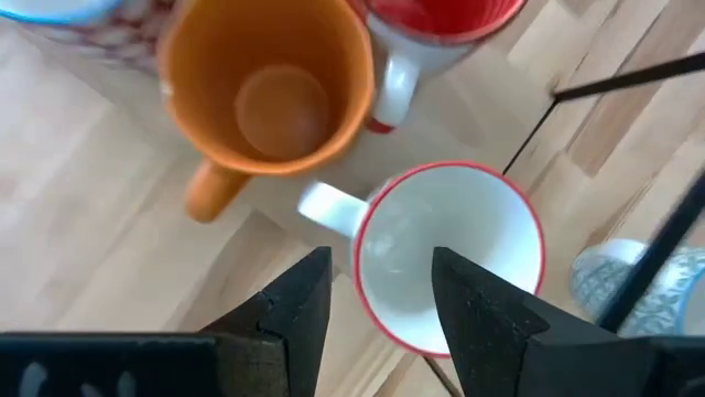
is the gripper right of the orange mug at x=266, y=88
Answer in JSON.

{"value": true}

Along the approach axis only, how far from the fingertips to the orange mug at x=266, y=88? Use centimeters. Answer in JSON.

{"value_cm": 15.4}

